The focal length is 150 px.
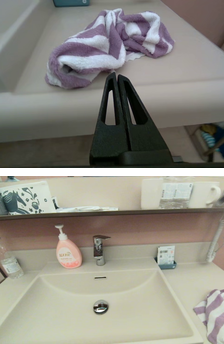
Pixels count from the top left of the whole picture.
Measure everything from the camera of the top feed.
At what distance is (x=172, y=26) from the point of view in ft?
1.245

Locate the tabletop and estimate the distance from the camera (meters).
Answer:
[190, 63], 0.272 meters

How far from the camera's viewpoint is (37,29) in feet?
1.044

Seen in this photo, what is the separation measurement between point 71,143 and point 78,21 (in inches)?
30.37

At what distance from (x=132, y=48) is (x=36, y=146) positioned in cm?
92.3

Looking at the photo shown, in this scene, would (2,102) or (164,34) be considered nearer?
(2,102)

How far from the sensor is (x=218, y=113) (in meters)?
0.243

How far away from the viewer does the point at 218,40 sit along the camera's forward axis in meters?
0.705

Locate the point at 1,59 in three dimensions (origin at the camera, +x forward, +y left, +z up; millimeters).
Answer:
(195, 149, 33)

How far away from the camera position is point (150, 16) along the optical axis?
0.877 feet

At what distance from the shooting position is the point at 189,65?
0.878ft

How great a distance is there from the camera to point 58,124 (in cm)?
21.2

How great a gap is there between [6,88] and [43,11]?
0.809 ft

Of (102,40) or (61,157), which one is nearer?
(102,40)

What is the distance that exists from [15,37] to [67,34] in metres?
0.126

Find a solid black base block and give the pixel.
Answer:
(130, 149)

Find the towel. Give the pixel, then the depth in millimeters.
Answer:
[108,46], 257 millimeters

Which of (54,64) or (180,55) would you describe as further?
(180,55)

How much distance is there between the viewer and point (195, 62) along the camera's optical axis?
0.274 meters

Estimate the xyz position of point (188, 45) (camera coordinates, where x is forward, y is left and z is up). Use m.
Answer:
(0.316, -0.158, 0.081)
